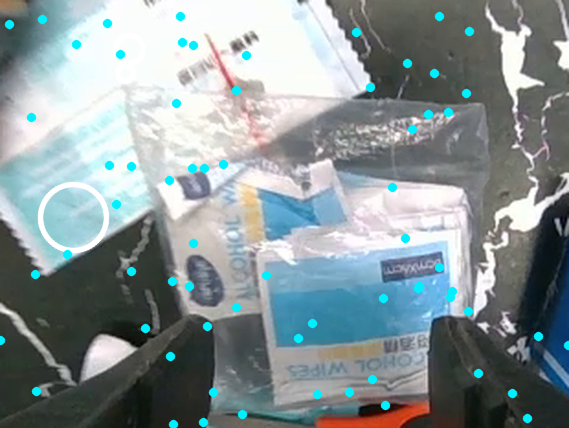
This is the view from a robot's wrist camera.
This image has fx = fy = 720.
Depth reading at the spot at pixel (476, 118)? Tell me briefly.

7.1 in.

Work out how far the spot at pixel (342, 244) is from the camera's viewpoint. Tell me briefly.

Somewhere near 6.9 in.

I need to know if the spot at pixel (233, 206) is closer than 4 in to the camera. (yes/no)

no

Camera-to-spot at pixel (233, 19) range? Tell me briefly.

Somewhere near 7.0 in.

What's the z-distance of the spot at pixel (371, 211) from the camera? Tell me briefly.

The camera is 7.0 in from the spot at pixel (371, 211).

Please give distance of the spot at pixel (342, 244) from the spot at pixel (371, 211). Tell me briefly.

Roughly 0.4 in in a straight line.

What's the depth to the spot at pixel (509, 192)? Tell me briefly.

7.2 in from the camera.

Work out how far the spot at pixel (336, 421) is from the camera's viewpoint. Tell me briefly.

The spot at pixel (336, 421) sits about 7.8 in away.

